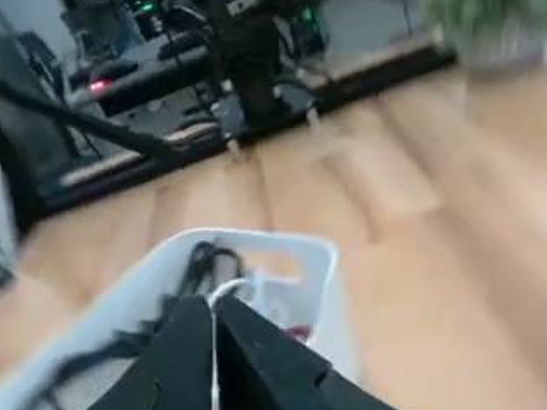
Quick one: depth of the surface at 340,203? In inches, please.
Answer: It's 20.6 in away.
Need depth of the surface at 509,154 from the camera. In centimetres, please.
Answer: Approximately 50.4 cm.
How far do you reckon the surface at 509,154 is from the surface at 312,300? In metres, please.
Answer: My estimate is 0.263 m.
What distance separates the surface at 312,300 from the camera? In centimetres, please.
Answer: About 32.5 cm from the camera.
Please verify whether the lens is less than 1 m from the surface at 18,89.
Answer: Yes
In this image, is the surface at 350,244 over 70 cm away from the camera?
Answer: No
